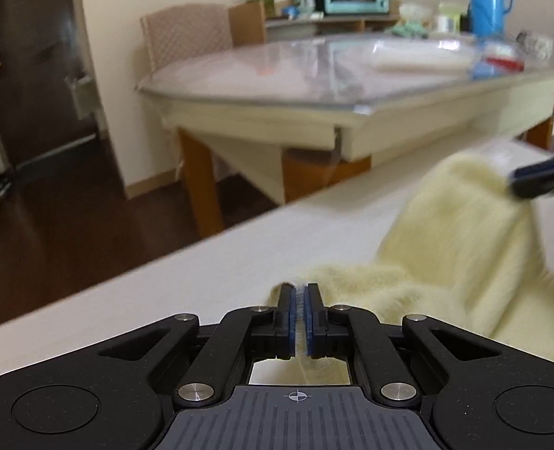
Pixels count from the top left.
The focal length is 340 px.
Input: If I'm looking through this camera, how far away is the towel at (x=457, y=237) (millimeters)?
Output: Estimated at 212 millimetres.
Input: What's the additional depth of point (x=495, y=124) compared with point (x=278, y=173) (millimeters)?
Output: Around 95 millimetres, I think.
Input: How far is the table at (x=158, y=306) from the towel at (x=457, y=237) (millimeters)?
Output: About 232 millimetres, straight-line.
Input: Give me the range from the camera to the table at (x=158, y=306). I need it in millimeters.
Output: I'd estimate 263 millimetres.
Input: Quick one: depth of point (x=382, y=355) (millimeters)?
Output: Approximately 76 millimetres.
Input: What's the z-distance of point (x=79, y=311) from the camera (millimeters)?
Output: Depth: 260 millimetres.
